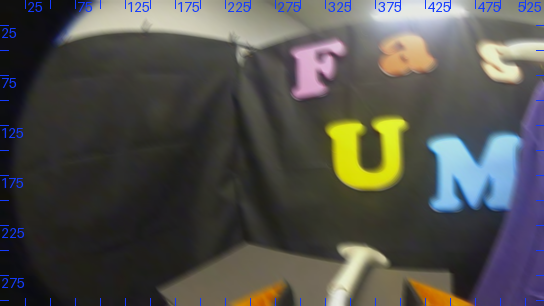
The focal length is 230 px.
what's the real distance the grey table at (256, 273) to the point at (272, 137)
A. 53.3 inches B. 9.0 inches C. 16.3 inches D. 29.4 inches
D
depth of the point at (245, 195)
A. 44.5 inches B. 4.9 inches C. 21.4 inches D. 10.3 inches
A
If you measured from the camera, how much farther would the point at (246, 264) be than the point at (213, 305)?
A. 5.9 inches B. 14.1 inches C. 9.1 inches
A
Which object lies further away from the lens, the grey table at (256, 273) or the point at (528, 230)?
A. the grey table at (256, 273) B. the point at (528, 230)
A
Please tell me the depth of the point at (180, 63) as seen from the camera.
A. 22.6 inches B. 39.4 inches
B
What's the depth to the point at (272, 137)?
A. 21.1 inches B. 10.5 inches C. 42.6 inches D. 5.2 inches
C
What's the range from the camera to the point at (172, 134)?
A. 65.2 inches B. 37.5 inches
B
